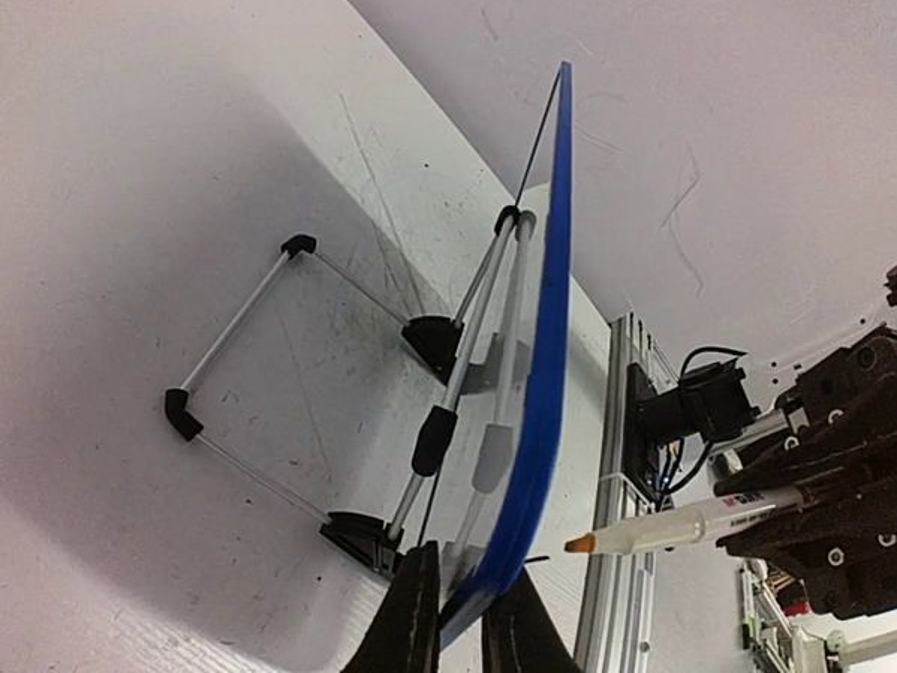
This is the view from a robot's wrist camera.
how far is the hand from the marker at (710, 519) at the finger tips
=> around 5.5 cm
